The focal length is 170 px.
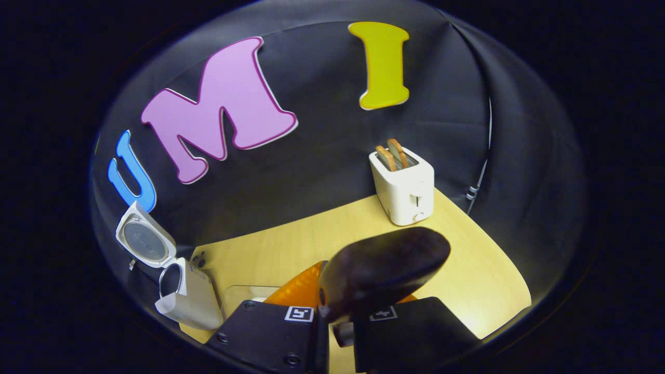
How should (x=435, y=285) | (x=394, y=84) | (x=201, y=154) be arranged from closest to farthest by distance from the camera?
(x=435, y=285) < (x=201, y=154) < (x=394, y=84)

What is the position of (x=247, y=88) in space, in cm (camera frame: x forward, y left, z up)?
(23.5, 16.8, 23.2)

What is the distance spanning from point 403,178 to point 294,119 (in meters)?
0.283

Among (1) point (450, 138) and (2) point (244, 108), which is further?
(1) point (450, 138)

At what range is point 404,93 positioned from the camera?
0.360m

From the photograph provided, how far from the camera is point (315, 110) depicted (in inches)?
13.18

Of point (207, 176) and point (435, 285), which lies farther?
point (207, 176)

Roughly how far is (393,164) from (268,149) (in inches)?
12.15

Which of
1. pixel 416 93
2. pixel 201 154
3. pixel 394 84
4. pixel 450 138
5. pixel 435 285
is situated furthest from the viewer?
pixel 450 138

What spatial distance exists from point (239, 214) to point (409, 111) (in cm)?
66.5

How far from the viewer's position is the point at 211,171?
34.2 cm

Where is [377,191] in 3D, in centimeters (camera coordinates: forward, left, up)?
(55.2, -15.1, 0.0)

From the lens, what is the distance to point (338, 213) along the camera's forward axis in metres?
0.564

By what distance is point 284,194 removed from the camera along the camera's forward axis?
49.8cm

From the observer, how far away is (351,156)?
47.6 centimetres

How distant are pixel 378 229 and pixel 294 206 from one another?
0.285 m

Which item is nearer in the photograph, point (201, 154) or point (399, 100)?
point (201, 154)

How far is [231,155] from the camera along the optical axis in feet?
1.101

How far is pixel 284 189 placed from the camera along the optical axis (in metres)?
0.485

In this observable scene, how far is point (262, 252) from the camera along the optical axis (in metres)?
0.499

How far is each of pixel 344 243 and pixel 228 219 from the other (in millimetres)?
409

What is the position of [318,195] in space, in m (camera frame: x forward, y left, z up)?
(0.539, 0.046, -0.011)

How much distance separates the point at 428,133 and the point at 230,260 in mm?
863
